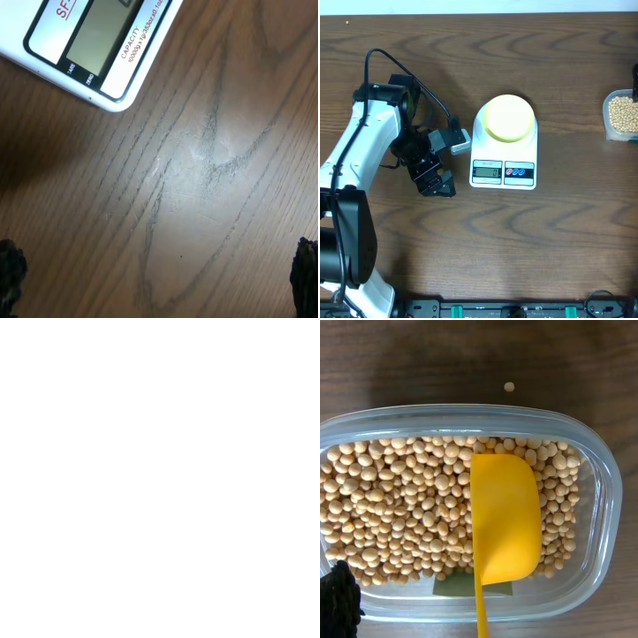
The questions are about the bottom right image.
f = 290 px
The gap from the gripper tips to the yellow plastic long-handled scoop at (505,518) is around 4.2 centimeters.
